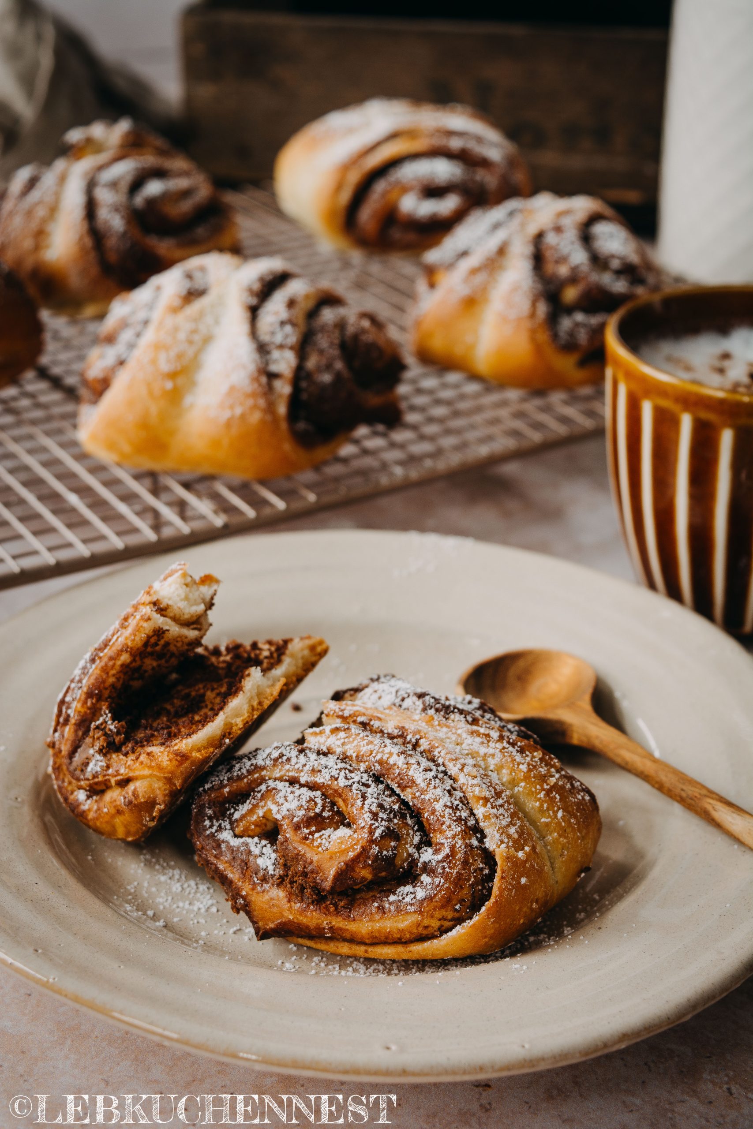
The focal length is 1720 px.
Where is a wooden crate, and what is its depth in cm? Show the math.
Position in the image: (434, 61)
Endpoints: (186, 68), (661, 105)
Size in the image = sqrt((661 - 186)**2 + (105 - 68)**2) = 476 px
True size ~ 28.6 cm
Depth = focal length * true size / size in the image = 1720 * 28.6 / 476 = 103.3 cm
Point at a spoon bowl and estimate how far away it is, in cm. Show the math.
Position in the image: (530, 682)
Endpoints: (459, 684), (595, 678)
Size in the image = sqrt((595 - 459)**2 + (684 - 678)**2) = 136 px
True size ~ 4.2 cm
Depth = focal length * true size / size in the image = 1720 * 4.2 / 136 = 53.1 cm
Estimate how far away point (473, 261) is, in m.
0.78
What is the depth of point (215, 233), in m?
0.88
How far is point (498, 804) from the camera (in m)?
0.45
